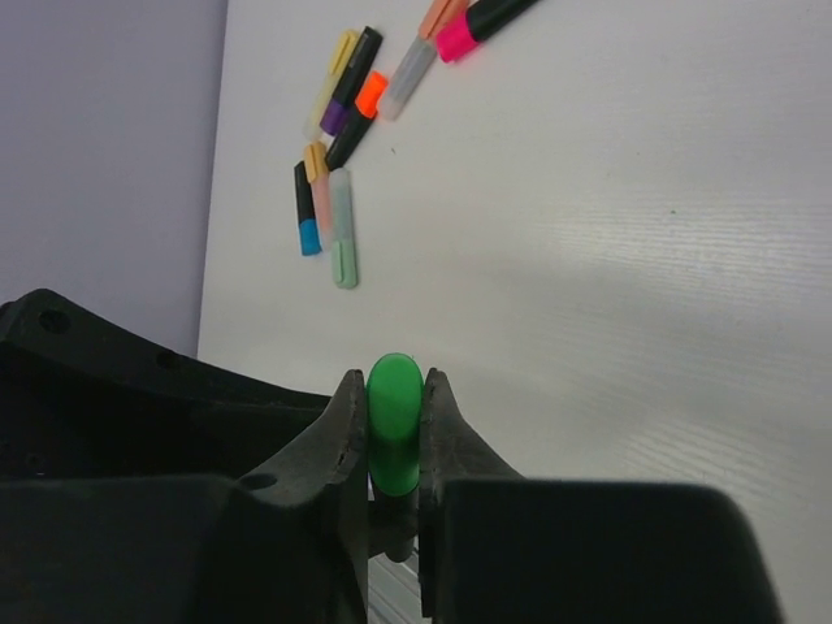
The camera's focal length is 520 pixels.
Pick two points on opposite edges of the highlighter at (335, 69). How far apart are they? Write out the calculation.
Physical size ≈ 11.8 cm
Edges: (308, 139), (351, 30)
Size in the image = √((351 - 308)² + (139 - 30)²) = 117 px
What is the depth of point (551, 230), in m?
0.328
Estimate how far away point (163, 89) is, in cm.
72.0
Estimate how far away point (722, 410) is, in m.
0.252
